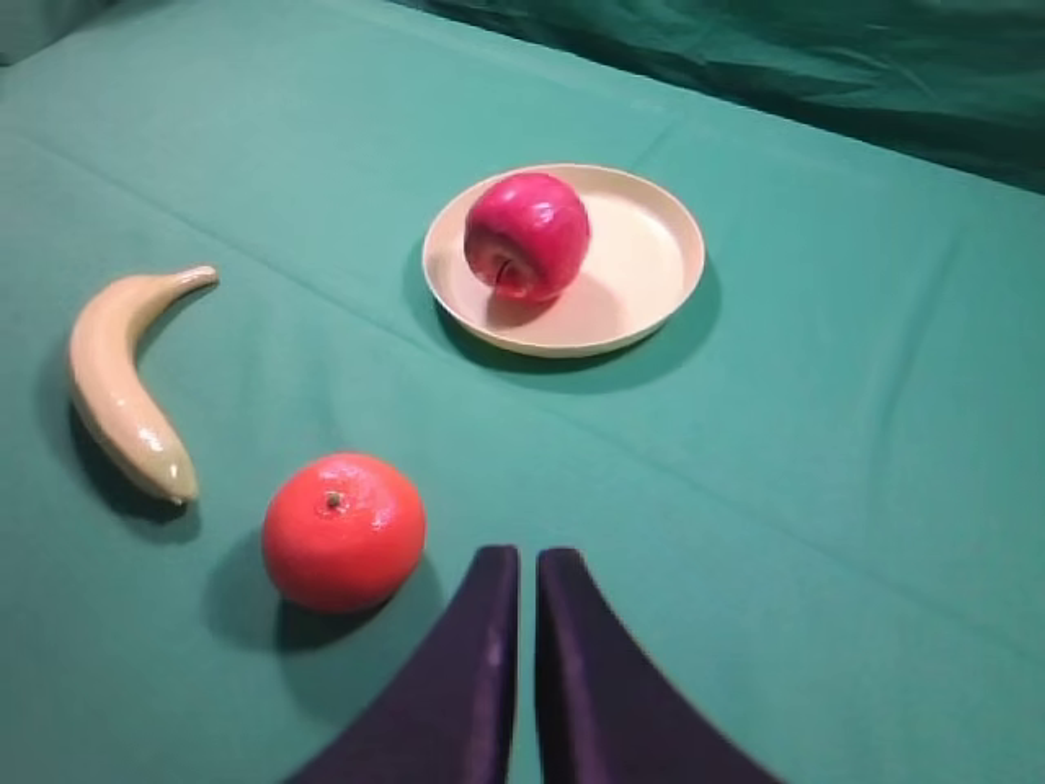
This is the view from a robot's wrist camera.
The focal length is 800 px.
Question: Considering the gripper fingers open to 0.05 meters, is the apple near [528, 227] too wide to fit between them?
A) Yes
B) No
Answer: A

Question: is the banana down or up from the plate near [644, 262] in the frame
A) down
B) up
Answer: A

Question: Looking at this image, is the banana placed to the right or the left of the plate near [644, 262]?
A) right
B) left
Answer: B

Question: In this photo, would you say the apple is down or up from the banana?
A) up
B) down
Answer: A

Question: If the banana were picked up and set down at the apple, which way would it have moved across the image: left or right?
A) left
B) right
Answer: B

